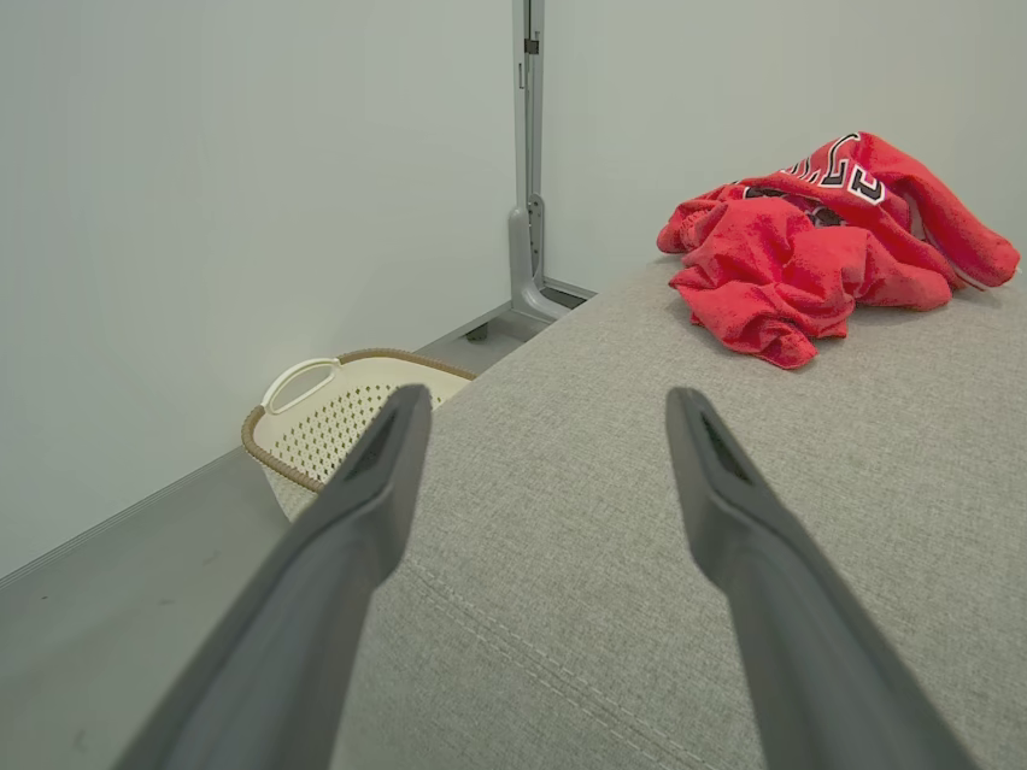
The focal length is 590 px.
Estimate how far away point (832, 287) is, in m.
0.327
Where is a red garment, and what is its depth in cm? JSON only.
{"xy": [779, 274], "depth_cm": 35.7}
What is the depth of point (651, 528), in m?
0.248
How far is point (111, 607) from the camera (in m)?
0.550
